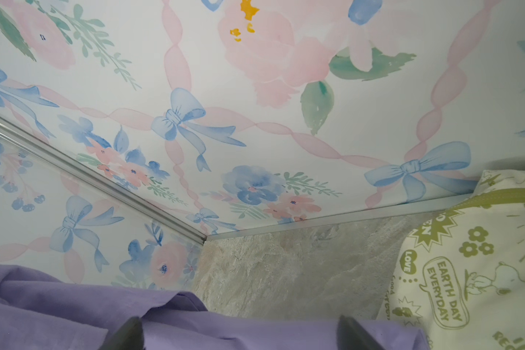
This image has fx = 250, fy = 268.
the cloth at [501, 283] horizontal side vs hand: right
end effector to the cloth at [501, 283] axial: 13.2 centimetres
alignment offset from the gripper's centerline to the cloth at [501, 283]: right by 28.8 centimetres; down by 11.7 centimetres
